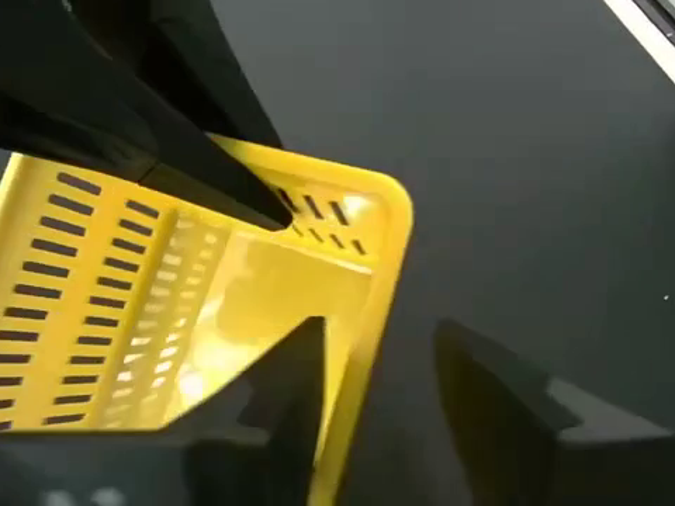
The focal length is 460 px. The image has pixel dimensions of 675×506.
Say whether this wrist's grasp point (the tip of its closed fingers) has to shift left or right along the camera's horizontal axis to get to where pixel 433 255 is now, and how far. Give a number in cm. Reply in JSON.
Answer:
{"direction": "right", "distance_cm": 3.6}

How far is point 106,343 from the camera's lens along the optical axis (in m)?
0.163

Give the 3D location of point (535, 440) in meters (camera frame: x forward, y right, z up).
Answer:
(0.062, 0.027, -0.026)

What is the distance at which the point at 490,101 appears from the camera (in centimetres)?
26.0

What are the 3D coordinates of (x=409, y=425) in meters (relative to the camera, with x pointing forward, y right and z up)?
(0.188, 0.030, -0.072)

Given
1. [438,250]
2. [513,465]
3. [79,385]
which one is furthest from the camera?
[438,250]

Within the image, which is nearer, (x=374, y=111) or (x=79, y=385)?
(x=79, y=385)

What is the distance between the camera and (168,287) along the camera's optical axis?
6.95 inches

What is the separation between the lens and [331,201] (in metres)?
0.108

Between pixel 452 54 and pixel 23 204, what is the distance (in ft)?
0.798

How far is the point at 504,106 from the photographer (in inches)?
10.20

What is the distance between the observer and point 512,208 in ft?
0.754

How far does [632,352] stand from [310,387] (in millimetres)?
180

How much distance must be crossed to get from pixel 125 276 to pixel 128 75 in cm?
9.4

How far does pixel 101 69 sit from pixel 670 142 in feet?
0.907

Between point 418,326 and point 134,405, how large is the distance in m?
0.121

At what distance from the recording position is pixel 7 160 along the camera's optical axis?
0.255 m

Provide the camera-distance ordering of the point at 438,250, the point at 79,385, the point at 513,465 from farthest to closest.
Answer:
1. the point at 438,250
2. the point at 79,385
3. the point at 513,465

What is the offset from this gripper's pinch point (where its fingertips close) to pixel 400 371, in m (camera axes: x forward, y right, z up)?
(0.088, 0.016, -0.032)

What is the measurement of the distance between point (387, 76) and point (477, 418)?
0.233m

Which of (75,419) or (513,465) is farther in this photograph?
(75,419)

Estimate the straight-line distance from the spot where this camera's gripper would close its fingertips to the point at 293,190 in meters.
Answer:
0.042

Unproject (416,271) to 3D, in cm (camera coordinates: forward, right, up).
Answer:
(21.7, 3.8, -0.9)

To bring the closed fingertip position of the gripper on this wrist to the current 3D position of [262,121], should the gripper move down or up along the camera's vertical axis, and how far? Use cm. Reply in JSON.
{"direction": "up", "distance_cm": 5.3}

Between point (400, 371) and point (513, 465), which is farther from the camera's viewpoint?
point (400, 371)

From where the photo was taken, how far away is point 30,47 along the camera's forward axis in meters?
0.076

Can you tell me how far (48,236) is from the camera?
139 mm
